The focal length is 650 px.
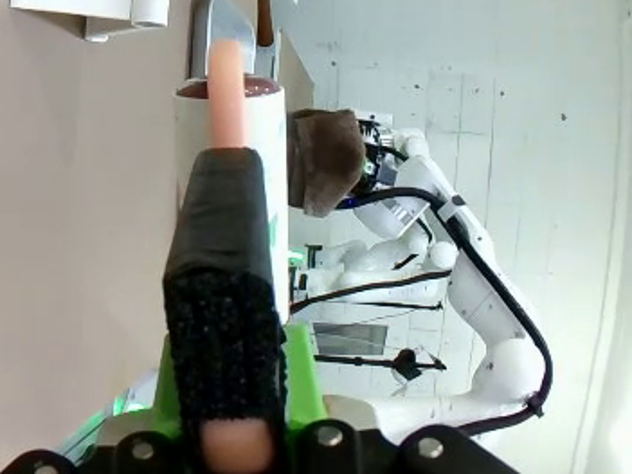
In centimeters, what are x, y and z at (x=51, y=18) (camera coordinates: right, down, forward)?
(-19.7, -16.5, 44.2)

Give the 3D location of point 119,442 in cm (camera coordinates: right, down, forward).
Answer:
(-3.4, 3.6, 10.6)

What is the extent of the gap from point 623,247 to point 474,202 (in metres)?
0.972

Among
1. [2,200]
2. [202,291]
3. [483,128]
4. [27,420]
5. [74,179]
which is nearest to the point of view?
[202,291]

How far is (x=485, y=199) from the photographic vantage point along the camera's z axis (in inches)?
155.87

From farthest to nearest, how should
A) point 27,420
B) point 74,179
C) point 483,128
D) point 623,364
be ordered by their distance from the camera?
point 483,128, point 623,364, point 74,179, point 27,420

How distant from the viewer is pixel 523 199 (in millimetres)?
3885

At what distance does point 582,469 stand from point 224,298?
4.409 meters

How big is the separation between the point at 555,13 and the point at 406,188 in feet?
10.134

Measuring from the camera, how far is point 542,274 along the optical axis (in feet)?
12.699

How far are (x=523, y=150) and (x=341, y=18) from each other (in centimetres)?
144.2

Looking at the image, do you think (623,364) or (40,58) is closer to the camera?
(40,58)

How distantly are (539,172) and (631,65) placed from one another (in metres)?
0.864

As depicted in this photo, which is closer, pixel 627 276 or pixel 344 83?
pixel 627 276

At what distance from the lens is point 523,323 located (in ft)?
3.573

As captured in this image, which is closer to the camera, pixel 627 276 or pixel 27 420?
pixel 27 420

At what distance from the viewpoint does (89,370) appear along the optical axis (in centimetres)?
58.0

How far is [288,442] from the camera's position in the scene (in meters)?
0.117

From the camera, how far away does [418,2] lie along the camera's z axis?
3.949 m

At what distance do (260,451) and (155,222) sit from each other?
65.2 centimetres

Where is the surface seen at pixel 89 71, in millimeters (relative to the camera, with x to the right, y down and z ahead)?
(-192, -141, 517)

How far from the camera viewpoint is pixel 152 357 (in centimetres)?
76.7

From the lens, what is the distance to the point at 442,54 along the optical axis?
3.952m
